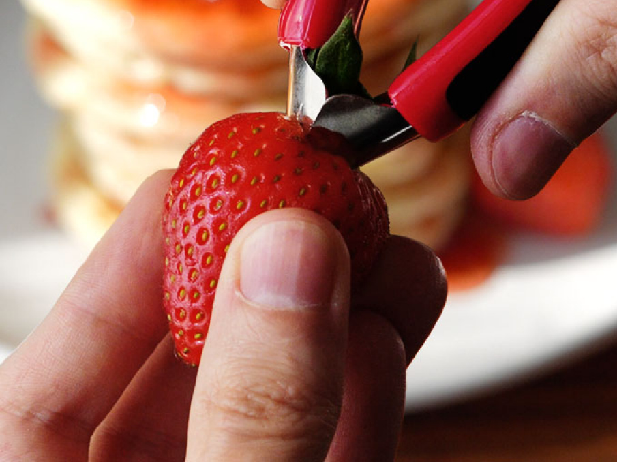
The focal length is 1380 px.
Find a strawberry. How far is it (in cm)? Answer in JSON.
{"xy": [245, 192], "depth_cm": 19.8}
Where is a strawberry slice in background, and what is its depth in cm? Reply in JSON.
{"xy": [560, 194], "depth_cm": 35.7}
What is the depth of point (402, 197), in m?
0.347
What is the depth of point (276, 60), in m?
0.317
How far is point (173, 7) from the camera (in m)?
0.315
